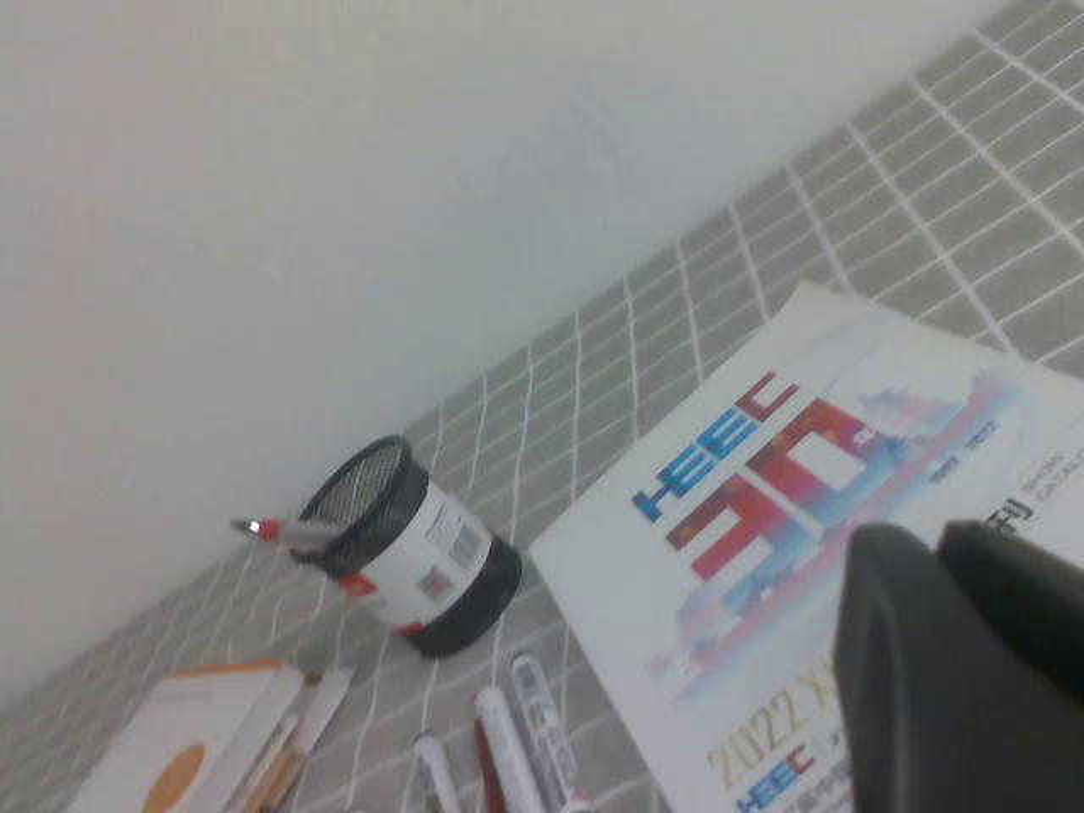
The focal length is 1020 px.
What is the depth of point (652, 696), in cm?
40.2
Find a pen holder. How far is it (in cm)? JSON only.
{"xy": [409, 549], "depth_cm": 54.1}
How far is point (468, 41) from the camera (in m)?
0.675
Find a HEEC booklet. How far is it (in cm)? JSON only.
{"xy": [763, 561], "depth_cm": 41.1}
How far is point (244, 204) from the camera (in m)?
0.748
